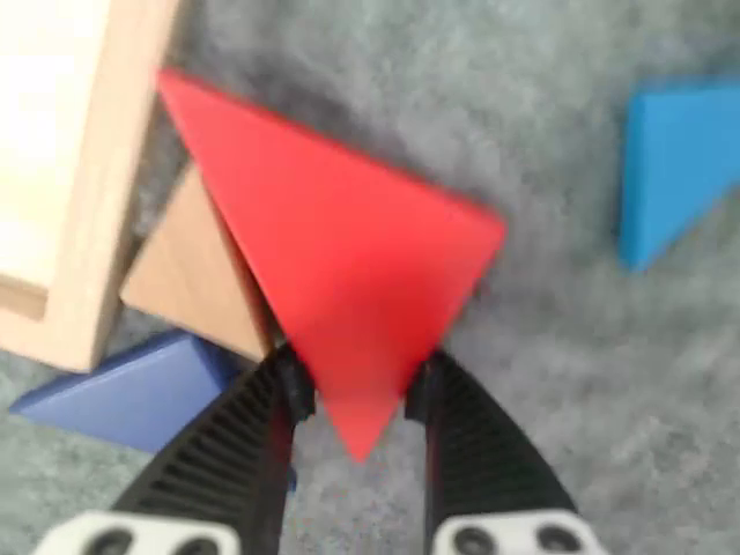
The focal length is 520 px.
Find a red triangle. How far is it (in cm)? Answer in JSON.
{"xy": [365, 259], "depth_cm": 9.9}
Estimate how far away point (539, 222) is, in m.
0.106
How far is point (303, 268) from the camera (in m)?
0.100
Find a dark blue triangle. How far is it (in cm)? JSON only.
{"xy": [134, 404], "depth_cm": 11.5}
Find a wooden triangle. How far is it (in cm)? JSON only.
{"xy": [191, 280], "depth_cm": 10.3}
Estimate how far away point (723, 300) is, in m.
0.112
